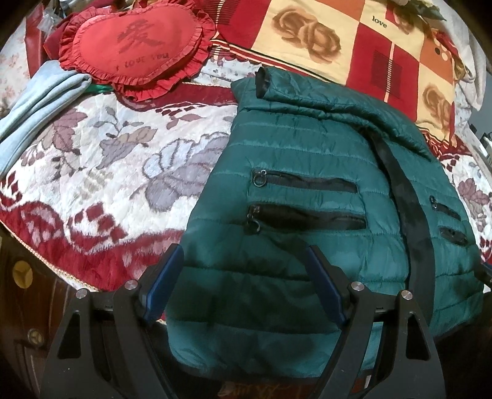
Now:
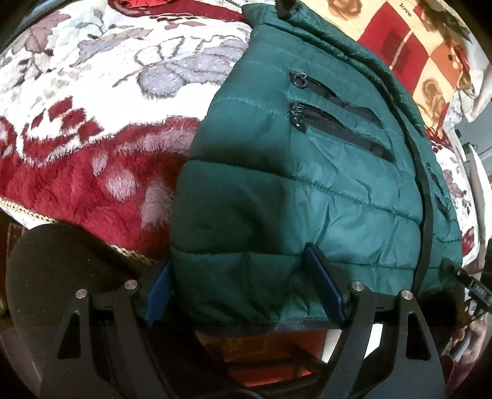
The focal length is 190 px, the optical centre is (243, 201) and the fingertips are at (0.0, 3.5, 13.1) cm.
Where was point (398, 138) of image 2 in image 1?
[377, 195]
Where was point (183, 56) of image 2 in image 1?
[177, 166]
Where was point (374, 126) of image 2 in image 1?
[346, 194]
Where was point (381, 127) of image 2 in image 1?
[355, 191]
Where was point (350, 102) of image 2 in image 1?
[318, 178]
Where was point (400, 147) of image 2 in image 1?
[376, 206]
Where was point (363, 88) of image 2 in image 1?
[340, 149]
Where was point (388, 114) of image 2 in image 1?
[368, 169]
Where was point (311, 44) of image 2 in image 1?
[290, 115]
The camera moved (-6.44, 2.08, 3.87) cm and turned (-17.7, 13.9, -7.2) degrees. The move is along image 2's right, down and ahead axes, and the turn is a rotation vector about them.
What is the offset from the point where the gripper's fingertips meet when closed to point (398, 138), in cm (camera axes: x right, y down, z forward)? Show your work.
Same point in image 1: (377, 195)
Lens distortion: too large to triangulate
Estimated depth ~ 14.5 cm
Right of the camera ~ 16.7 cm
Down from the camera ~ -6.8 cm
Offset = (right, down, depth) - fingertips = (16.7, -6.8, 14.5) - (0.0, 3.5, 13.1) = (16.7, -10.3, 1.4) cm
Between the fingers? no
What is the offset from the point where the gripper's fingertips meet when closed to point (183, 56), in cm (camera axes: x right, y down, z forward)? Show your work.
Same point in image 1: (177, 166)
Lens distortion: too large to triangulate
Estimated depth ~ 13.8 cm
Right of the camera ~ -5.8 cm
Down from the camera ~ -14.0 cm
Offset = (right, down, depth) - fingertips = (-5.8, -14.0, 13.8) - (0.0, 3.5, 13.1) = (-5.8, -17.5, 0.7) cm
Between the fingers? no
